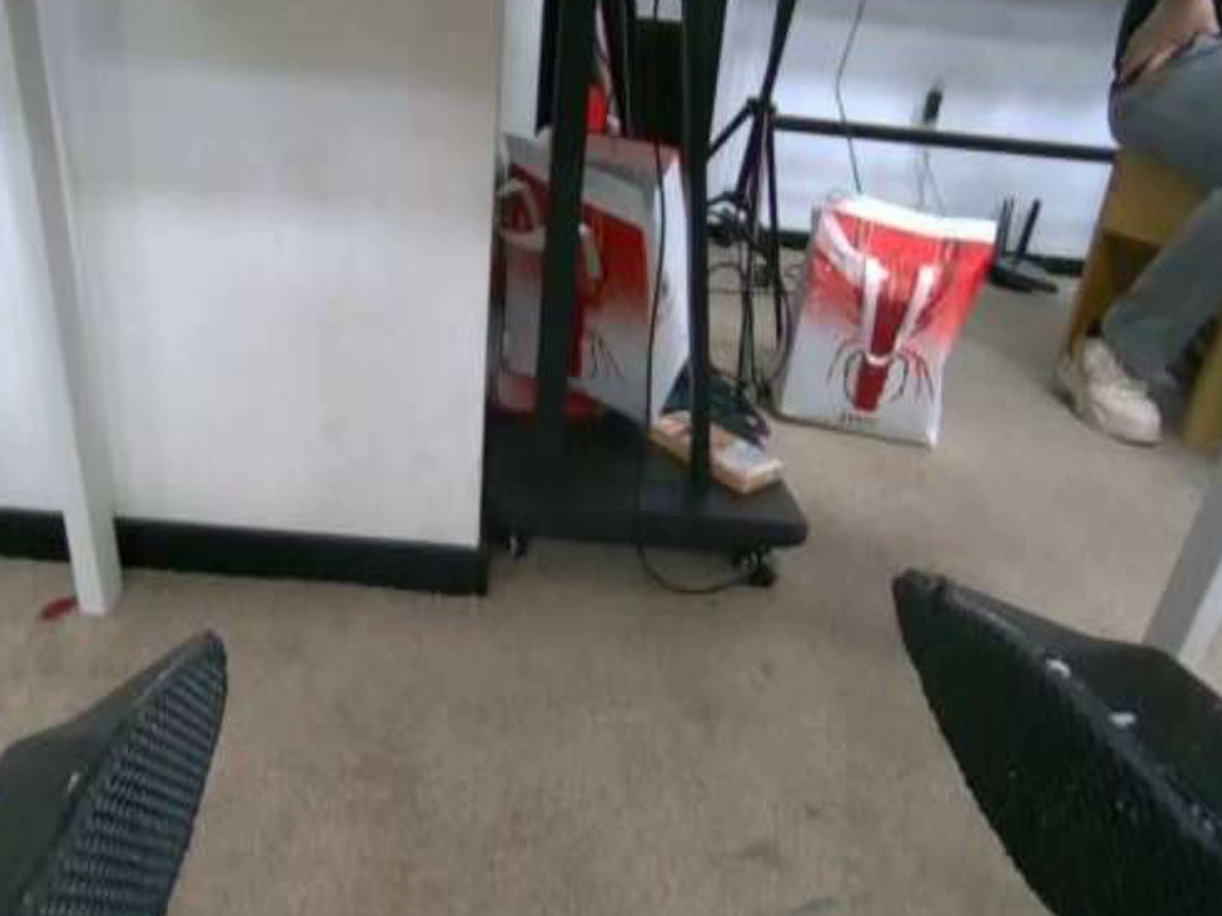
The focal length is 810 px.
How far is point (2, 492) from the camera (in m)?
0.94
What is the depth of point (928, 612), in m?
0.11
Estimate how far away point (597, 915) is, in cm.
65.1
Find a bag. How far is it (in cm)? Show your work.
Pixel: (895, 278)
Edges: (798, 299), (957, 334)
Size in the image = sqrt((957 - 798)^2 + (334 - 299)^2) = 163 px
Real size ≈ 27.1 cm
Depth = focal length * real size / size in the image = 810 * 27.1 / 163 = 134.7 cm
